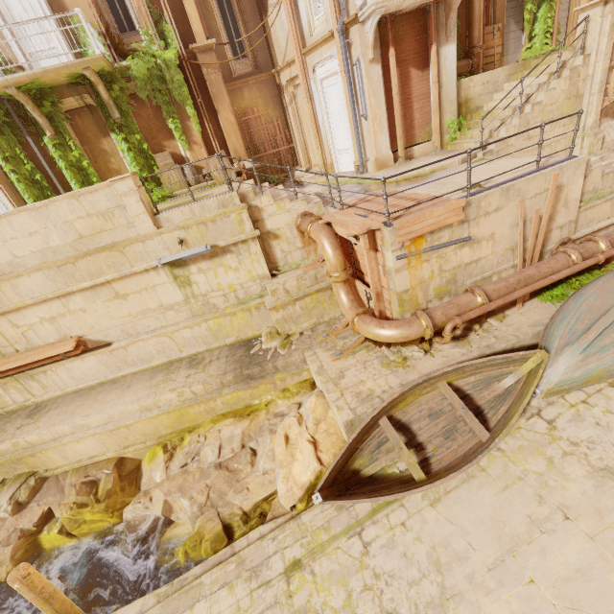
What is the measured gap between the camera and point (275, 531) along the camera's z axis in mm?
6754

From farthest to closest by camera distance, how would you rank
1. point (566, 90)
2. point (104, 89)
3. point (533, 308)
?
point (104, 89) → point (566, 90) → point (533, 308)

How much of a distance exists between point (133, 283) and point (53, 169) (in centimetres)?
696

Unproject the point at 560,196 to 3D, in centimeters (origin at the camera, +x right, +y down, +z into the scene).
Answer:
(624, -272, 755)

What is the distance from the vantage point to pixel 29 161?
11.3 m

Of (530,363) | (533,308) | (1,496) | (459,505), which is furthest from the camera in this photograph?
(1,496)

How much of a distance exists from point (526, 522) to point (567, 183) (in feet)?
24.5

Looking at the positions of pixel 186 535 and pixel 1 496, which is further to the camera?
pixel 1 496

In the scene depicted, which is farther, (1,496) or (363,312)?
(1,496)

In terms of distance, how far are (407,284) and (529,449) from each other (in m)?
4.05

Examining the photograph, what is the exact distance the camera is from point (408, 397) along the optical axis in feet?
22.9

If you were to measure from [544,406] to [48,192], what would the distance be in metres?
17.2

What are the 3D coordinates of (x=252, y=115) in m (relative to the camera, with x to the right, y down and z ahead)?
(-2.52, -8.89, 14.26)

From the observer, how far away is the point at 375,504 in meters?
6.33

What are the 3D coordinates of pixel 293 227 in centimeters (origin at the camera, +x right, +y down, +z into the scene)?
(-43, -247, 959)

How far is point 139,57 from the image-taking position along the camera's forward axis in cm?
1088

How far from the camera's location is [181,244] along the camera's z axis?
29.7 ft

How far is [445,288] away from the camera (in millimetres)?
7629

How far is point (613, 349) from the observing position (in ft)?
19.7

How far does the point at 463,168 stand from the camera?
929 cm

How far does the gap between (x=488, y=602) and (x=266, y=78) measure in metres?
18.1

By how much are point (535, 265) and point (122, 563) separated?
1369 cm
